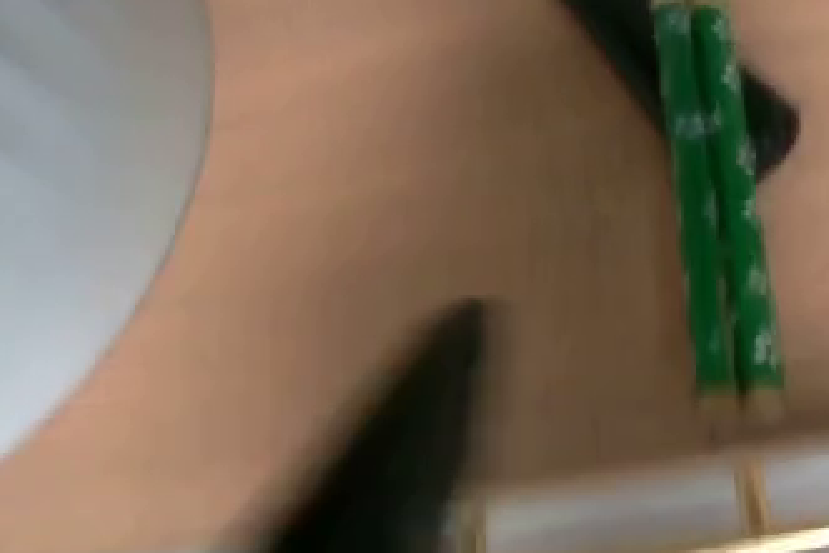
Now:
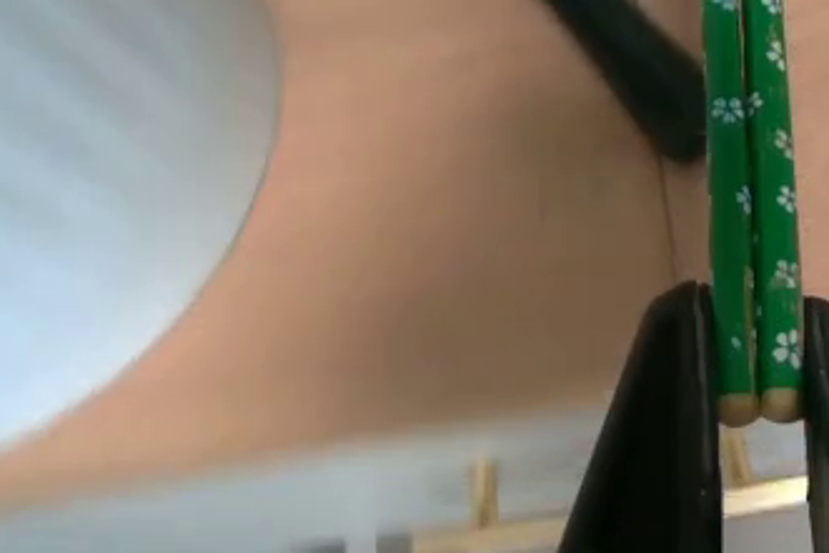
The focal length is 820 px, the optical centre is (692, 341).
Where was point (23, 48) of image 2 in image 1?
out of view
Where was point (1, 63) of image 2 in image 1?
out of view
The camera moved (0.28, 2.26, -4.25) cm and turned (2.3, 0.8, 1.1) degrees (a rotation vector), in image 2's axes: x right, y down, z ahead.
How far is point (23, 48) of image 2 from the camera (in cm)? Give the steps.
Match in image 1: out of view, so can't triangulate
Depth ≈ 14.1 cm
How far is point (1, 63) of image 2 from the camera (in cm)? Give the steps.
Match in image 1: out of view, so can't triangulate
Depth ≈ 13.8 cm
